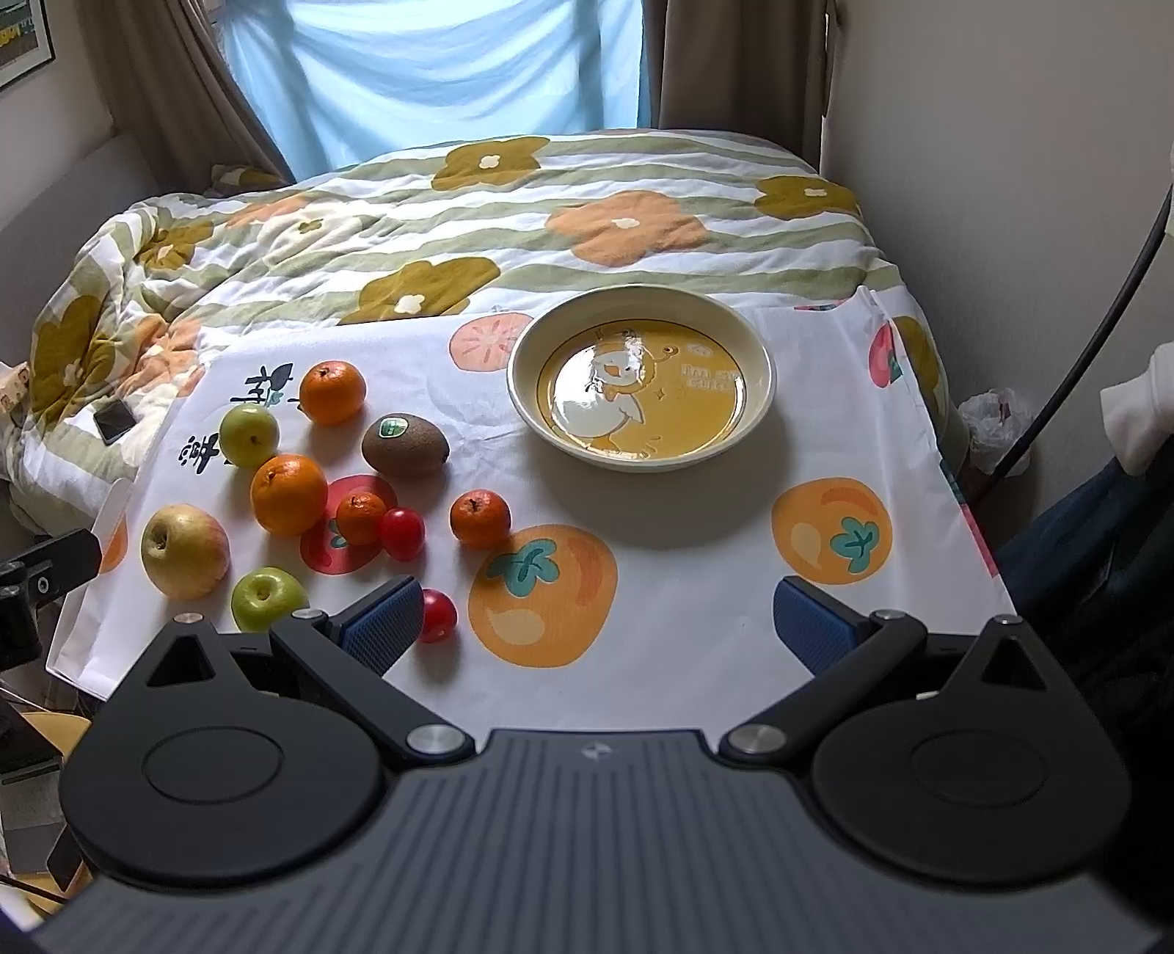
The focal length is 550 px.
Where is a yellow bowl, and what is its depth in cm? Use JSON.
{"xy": [629, 376], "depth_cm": 42.9}
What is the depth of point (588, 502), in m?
0.363
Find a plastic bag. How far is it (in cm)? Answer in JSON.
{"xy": [996, 415], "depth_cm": 71.8}
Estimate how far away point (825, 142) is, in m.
1.259
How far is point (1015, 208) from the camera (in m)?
0.626
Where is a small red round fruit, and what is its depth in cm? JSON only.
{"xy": [401, 528], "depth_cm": 33.1}
